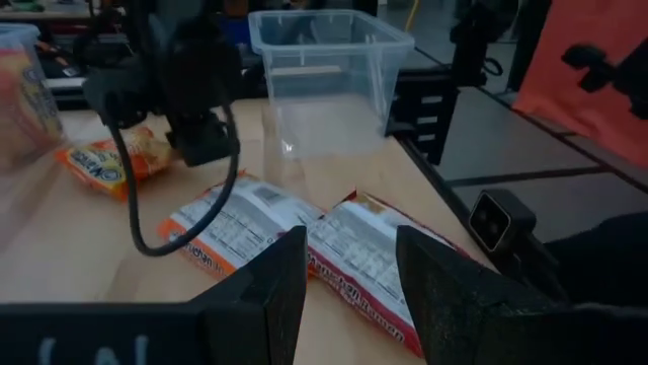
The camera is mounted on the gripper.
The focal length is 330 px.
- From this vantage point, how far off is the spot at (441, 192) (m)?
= 0.392
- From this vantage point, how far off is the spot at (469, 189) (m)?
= 1.800
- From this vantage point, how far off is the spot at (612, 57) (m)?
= 2.054
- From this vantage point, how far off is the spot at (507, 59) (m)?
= 3.545
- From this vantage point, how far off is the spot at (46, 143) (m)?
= 0.453
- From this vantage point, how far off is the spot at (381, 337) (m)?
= 0.244
